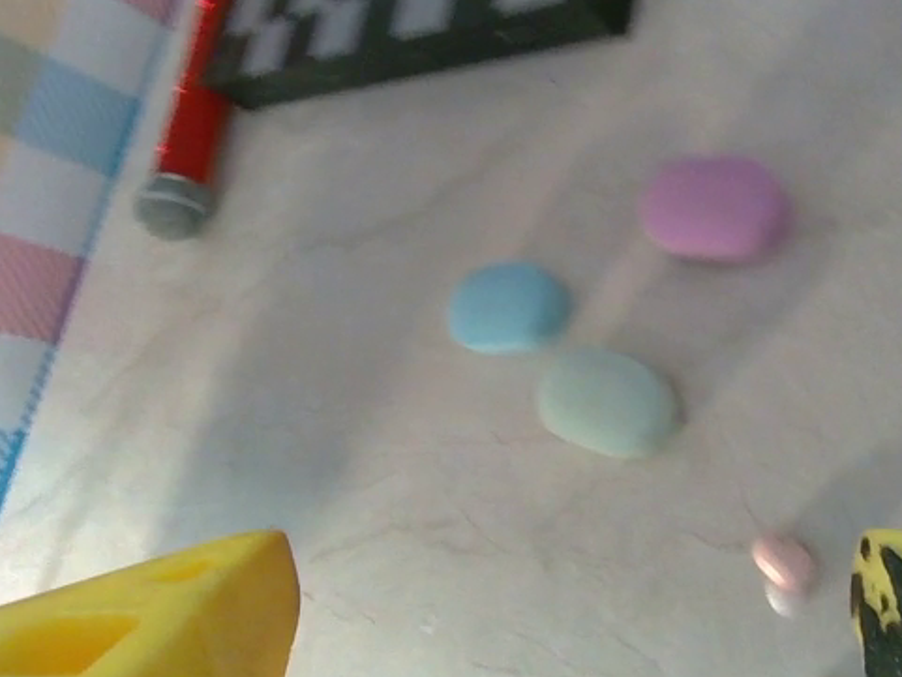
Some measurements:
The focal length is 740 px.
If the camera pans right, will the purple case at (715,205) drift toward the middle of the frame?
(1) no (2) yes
2
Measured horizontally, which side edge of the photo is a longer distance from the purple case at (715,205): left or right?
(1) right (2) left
2
